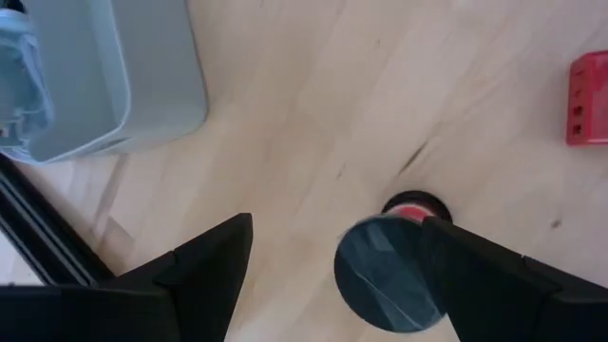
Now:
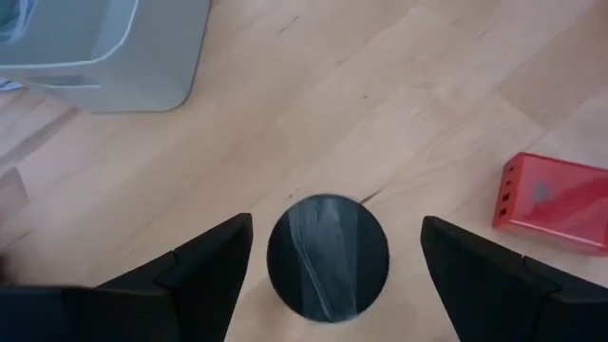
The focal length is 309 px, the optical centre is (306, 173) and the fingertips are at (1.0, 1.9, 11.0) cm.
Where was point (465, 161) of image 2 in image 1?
[515, 77]
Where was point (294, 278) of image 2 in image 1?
[368, 297]
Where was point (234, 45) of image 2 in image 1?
[225, 34]
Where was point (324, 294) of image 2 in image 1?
[400, 308]
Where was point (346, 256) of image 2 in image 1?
[405, 265]
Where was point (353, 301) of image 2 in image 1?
[434, 307]
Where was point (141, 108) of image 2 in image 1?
[175, 135]
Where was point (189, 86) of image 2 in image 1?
[205, 98]
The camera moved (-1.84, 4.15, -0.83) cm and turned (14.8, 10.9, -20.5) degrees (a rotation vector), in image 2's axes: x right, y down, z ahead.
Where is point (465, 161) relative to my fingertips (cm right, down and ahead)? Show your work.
In image 1: (515, 77)
Lens distortion: small
Corrected for the turn = (515, 77) rotated by (-14.8, -10.9, 20.5) degrees = (441, 223)
Shift in y = 223 - 161 = 62 px
Pixels from centre = 223 - 173 = 50 px
Depth = (focal length * move down - pixels from centre * move ahead) / shift = (309 * 4.15 - 50 * (-0.83)) / 62 = (1282.35 - (-41.5)) / 62 = 1323.85 / 62 = 21.4 cm
Right of the camera = (x - centre x) * depth / focal length = (465 - 306) * 21.4 / 309 = 11.0 cm
Down from the camera = (y - centre y) * depth / focal length = (161 - 173) * 21.4 / 309 = -0.8 cm
Offset = (right, down, depth) - fingertips = (11.0, -0.8, 21.4) - (1.0, 1.9, 11.0) = (10.0, -2.7, 10.4) cm
Would closing now pinch that exact spot? no
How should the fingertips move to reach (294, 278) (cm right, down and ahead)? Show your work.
In image 1: (368, 297)
Lens distortion: small
Corrected for the turn = (368, 297) rotated by (-14.8, -10.9, 20.5) degrees = (244, 406)
Shift in y = 406 - 278 = 128 px
Pixels from centre = 406 - 173 = 233 px
Depth = (focal length * move down - pixels from centre * move ahead) / shift = (309 * 4.15 - 233 * (-0.83)) / 128 = (1282.35 - (-193.39)) / 128 = 1475.74 / 128 = 11.5 cm
Right of the camera = (x - centre x) * depth / focal length = (294 - 306) * 11.5 / 309 = -0.4 cm
Down from the camera = (y - centre y) * depth / focal length = (278 - 173) * 11.5 / 309 = 3.9 cm
Offset = (right, down, depth) - fingertips = (-0.4, 3.9, 11.5) - (1.0, 1.9, 11.0) = (-1.4, 2.0, 0.5) cm
Would closing now pinch that exact spot? no
